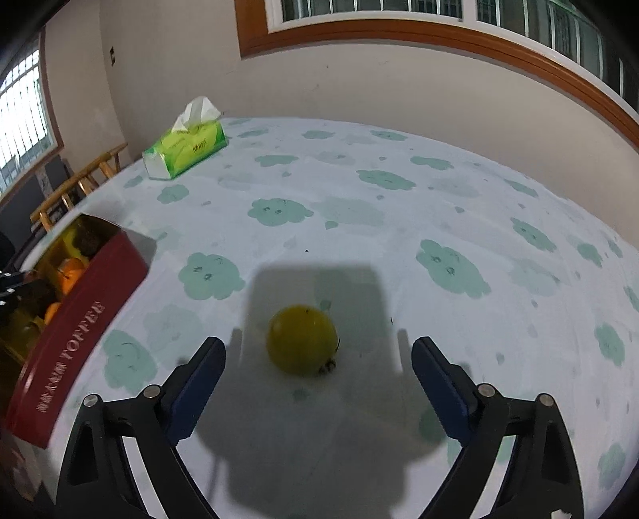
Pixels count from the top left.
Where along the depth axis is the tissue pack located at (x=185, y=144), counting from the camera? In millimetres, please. Approximately 315mm
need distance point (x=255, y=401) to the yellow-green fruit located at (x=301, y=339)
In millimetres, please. Approximately 47mm
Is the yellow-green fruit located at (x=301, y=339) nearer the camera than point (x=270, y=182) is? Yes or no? Yes
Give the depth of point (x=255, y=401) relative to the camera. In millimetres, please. Approximately 117mm
